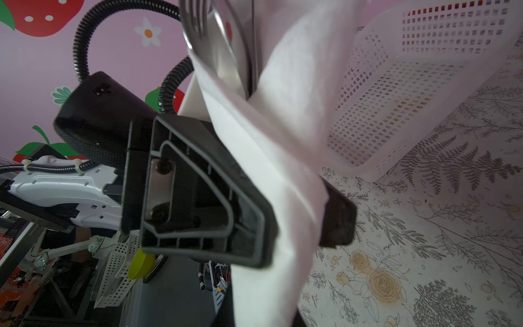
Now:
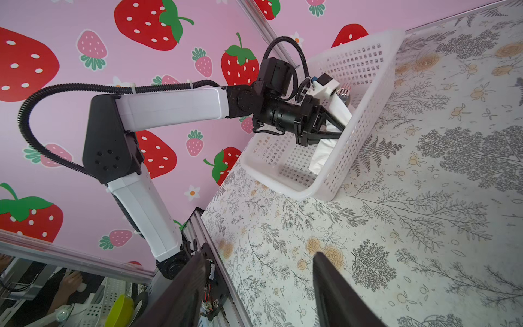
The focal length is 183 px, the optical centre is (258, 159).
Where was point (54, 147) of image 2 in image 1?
hidden
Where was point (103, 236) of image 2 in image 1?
hidden
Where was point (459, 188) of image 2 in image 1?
out of view
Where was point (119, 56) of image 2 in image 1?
out of view
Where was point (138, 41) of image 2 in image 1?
out of view
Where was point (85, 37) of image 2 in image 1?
out of view
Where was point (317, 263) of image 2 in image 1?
on the gripper
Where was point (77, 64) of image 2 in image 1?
out of view
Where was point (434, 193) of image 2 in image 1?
out of view
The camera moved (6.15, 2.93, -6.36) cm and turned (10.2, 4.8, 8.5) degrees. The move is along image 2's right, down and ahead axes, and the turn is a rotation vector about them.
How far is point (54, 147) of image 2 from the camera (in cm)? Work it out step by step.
In image 1: hidden, so can't triangulate
Depth by eye ≈ 51.9 cm
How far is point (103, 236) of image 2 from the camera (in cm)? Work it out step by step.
In image 1: hidden, so can't triangulate
Depth by eye ≈ 61.4 cm
